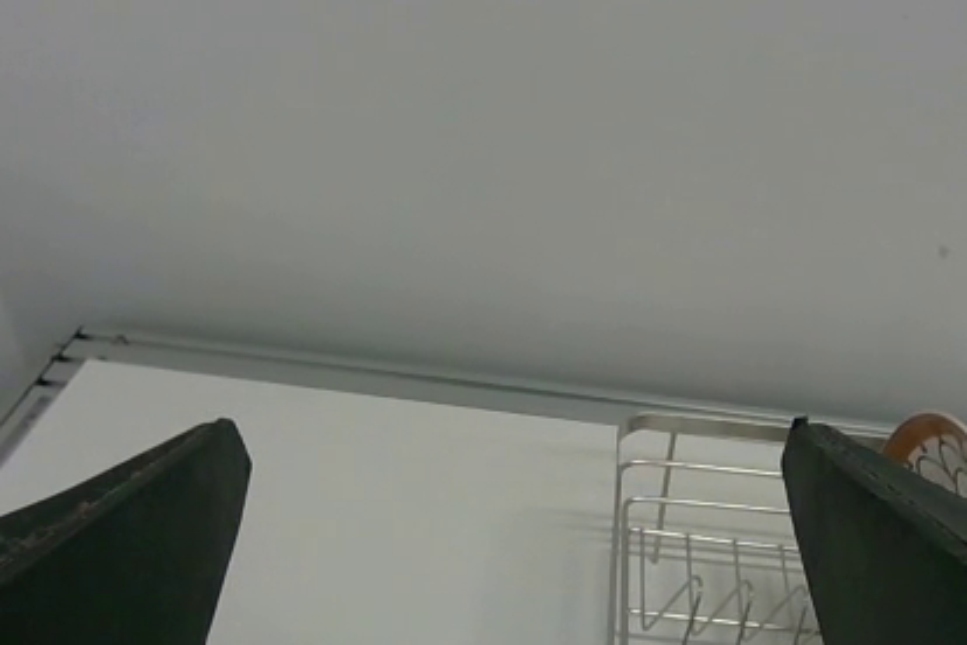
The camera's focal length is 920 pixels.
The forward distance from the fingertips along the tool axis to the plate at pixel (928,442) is 6.8 in.
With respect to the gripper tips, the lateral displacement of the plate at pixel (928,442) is 7.9 in right.
